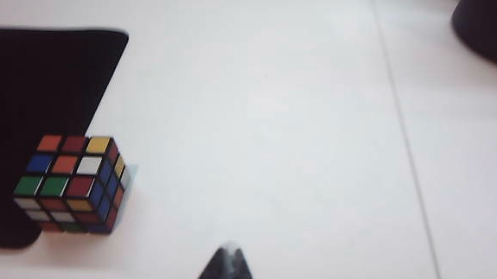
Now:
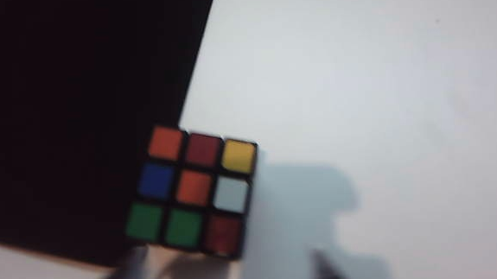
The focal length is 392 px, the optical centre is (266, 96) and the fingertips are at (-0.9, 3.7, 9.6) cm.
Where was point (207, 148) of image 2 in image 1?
[78, 142]
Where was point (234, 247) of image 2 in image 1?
[86, 193]
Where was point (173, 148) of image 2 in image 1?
[54, 144]
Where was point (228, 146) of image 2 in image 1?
[92, 140]
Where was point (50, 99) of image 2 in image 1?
out of view
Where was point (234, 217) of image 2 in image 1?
[89, 177]
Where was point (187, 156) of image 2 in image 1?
[63, 148]
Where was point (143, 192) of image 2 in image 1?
[29, 169]
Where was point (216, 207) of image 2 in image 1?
[78, 173]
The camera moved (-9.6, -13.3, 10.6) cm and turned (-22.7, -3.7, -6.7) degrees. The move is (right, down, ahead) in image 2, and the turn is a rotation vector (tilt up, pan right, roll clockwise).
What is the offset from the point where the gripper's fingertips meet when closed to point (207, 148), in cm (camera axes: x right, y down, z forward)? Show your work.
Match in image 1: (78, 142)
Lens distortion: small
Without the rotation = (78, 142) rotated by (22.7, 3.7, 6.7) degrees = (106, -37)
Disparity in y = -37 - 148 = -185 px
Pixels from centre = -37 - 96 = -133 px
Depth = (focal length · move down - pixels from centre · move ahead) / disparity = (392 · (-13.3) - (-133) · 10.6) / (-185) = (-5213.6 - (-1409.8)) / (-185) = -3803.8 / (-185) = 20.6 cm
Right of the camera = (x - centre x) · depth / focal length = (207 - 266) · 20.6 / 392 = -3.1 cm
Down from the camera = (y - centre y) · depth / focal length = (148 - 96) · 20.6 / 392 = 2.7 cm
From the fingertips = (right, down, depth) - fingertips = (-3.1, 2.7, 20.6) - (-0.9, 3.7, 9.6) = (-2.2, -1.0, 11.0) cm
Is that point where the fingertips would close? no
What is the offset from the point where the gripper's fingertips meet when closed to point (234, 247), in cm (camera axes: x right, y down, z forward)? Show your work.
Match in image 1: (86, 193)
Lens distortion: small
Without the rotation = (86, 193) rotated by (22.7, 3.7, 6.7) degrees = (117, 16)
Disparity in y = 16 - 247 = -231 px
Pixels from centre = 16 - 96 = -80 px
Depth = (focal length · move down - pixels from centre · move ahead) / disparity = (392 · (-13.3) - (-80) · 10.6) / (-231) = (-5213.6 - (-848)) / (-231) = -4365.6 / (-231) = 18.9 cm
Right of the camera = (x - centre x) · depth / focal length = (234 - 266) · 18.9 / 392 = -1.5 cm
Down from the camera = (y - centre y) · depth / focal length = (247 - 96) · 18.9 / 392 = 7.3 cm
From the fingertips = (right, down, depth) - fingertips = (-1.5, 7.3, 18.9) - (-0.9, 3.7, 9.6) = (-0.6, 3.6, 9.3) cm
Is that point where the fingertips would close? no
